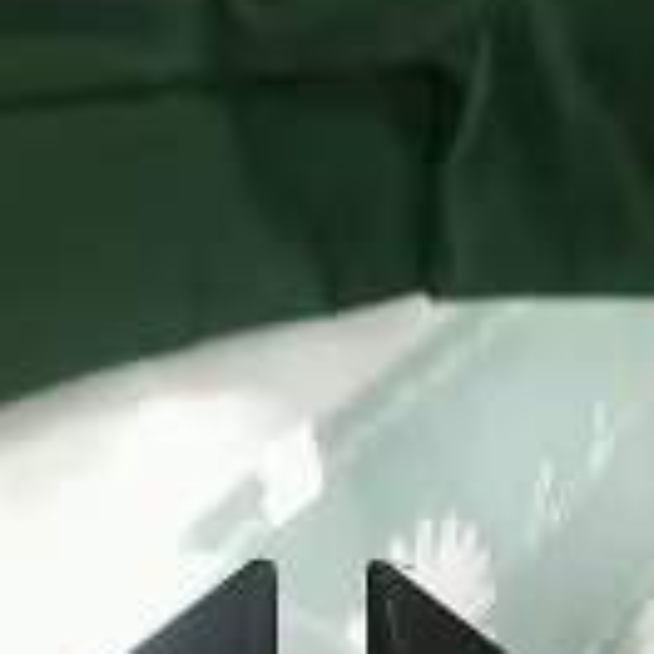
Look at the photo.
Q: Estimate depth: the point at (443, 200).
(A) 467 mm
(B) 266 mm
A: A
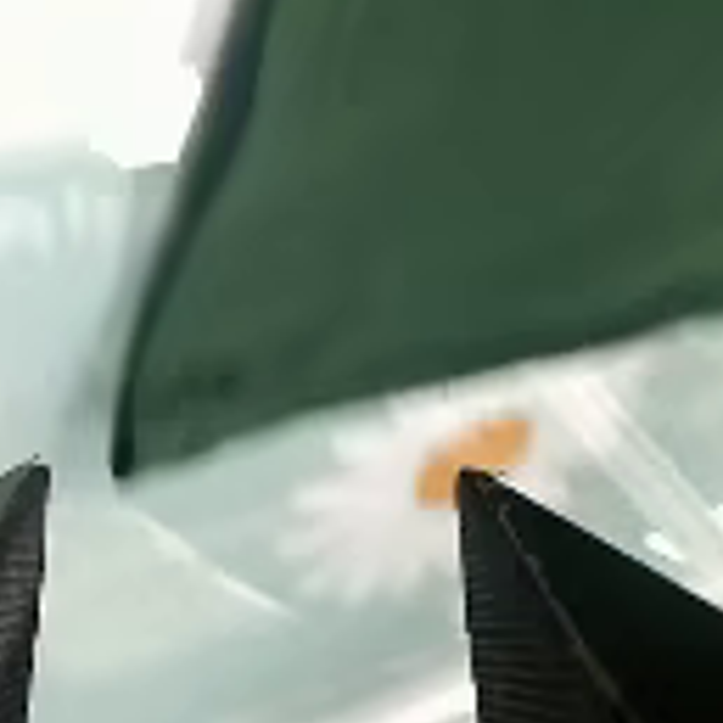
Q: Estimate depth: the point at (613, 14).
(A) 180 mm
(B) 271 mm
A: B
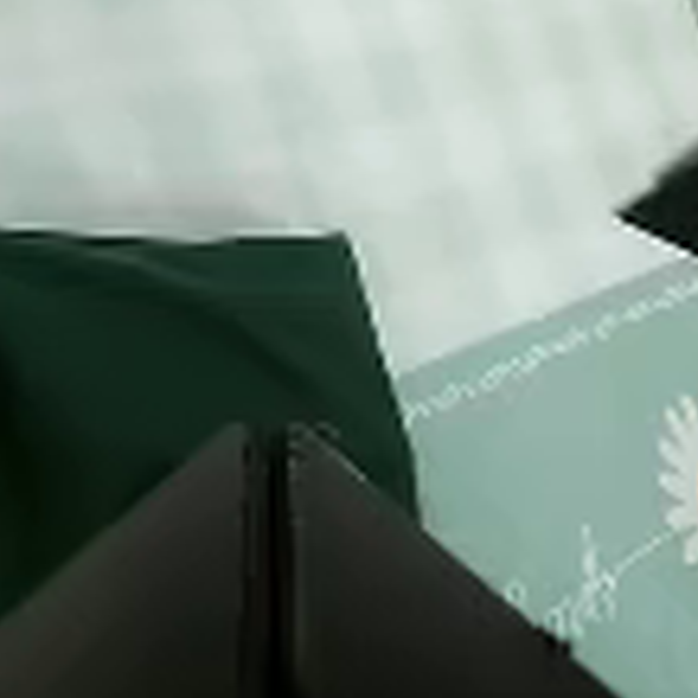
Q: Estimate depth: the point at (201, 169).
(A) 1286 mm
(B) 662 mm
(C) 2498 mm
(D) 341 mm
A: B
